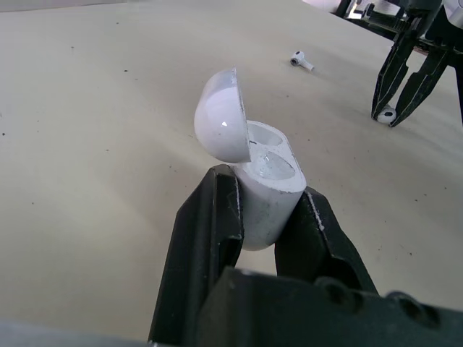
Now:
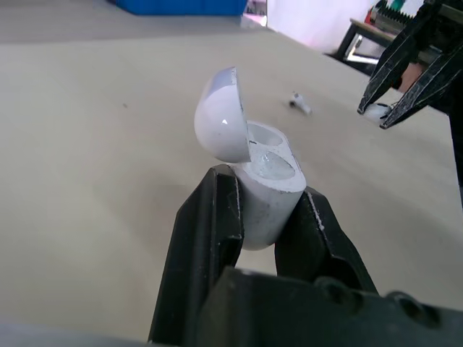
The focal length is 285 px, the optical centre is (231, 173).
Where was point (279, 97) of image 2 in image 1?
[281, 57]
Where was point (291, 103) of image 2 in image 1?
[292, 61]
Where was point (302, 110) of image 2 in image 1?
[304, 68]
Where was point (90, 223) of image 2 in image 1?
[104, 179]
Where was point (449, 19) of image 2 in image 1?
out of view
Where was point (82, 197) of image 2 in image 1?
[94, 157]
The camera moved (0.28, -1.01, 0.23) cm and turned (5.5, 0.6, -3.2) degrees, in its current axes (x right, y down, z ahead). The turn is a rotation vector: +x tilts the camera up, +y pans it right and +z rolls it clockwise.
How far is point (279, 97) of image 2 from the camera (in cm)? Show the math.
Match in image 1: (281, 57)
Lens distortion: small
Without the rotation = (281, 57) rotated by (-5.5, -0.6, 3.2) degrees = (282, 91)
Parallax in y = 91 − 97 = -6 px, too small to triangulate
Depth by eye ≈ 32.1 cm
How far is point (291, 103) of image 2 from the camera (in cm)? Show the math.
Match in image 1: (292, 61)
Lens distortion: small
Without the rotation = (292, 61) rotated by (-5.5, -0.6, 3.2) degrees = (292, 95)
Parallax in y = 95 − 103 = -8 px, too small to triangulate
Depth by eye ≈ 31.8 cm
